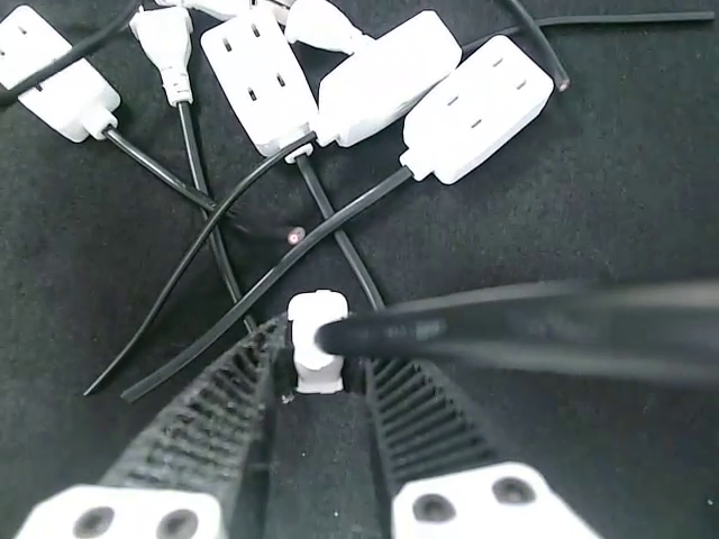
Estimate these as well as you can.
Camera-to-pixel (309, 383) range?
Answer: 12.4 centimeters.
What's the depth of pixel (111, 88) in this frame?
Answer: 20.7 centimeters.
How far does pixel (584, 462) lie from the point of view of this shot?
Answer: 17.2 centimeters.
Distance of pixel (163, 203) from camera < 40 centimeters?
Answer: Yep.
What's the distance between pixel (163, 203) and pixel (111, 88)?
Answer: 5.1 centimeters.
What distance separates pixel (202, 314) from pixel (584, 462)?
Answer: 14.6 centimeters.
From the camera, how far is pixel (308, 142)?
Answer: 18.9 centimeters.
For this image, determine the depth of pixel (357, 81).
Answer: 17.7 centimeters.
